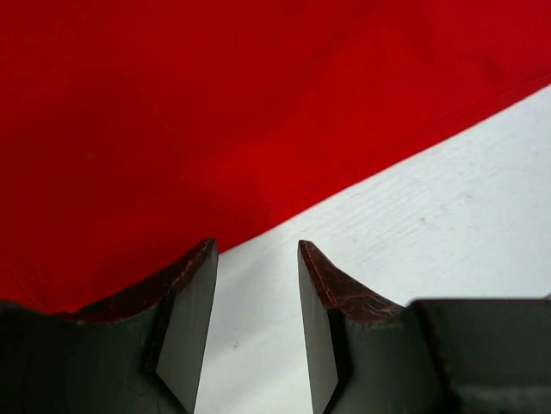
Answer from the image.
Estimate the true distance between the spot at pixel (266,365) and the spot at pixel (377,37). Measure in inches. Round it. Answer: 7 inches.
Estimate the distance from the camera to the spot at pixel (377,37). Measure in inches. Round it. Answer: 6 inches.
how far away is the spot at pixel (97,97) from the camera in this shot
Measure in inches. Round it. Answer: 5 inches.
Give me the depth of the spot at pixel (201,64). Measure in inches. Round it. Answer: 6 inches.
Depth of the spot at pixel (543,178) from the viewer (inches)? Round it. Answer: 9 inches.
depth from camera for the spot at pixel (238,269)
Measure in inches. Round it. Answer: 7 inches.
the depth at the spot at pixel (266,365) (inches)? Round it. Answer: 8 inches.
